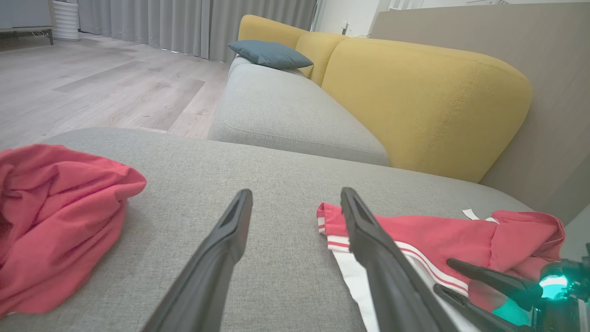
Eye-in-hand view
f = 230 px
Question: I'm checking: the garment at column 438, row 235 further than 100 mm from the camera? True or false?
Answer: True.

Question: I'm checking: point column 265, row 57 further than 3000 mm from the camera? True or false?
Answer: False.

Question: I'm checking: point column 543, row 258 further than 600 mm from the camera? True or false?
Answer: False.

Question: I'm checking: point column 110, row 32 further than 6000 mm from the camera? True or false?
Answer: False.

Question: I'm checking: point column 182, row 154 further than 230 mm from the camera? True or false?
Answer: True.

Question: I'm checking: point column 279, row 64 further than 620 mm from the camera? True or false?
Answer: True.

